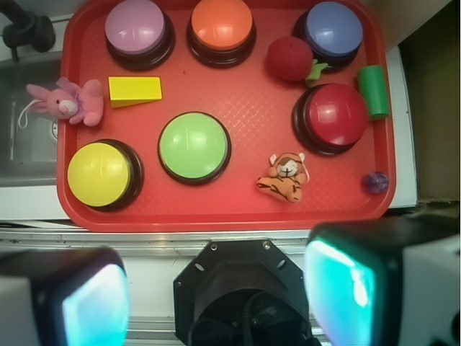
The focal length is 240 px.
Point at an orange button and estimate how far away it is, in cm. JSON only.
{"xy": [221, 27], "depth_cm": 26.1}
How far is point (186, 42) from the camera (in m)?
0.294
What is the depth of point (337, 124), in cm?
25.7
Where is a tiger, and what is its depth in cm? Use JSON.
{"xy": [284, 177], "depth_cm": 26.5}
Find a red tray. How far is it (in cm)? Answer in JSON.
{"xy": [238, 213], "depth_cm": 28.8}
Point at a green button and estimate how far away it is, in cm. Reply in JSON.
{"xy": [194, 146], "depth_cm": 25.3}
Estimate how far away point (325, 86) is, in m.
0.261
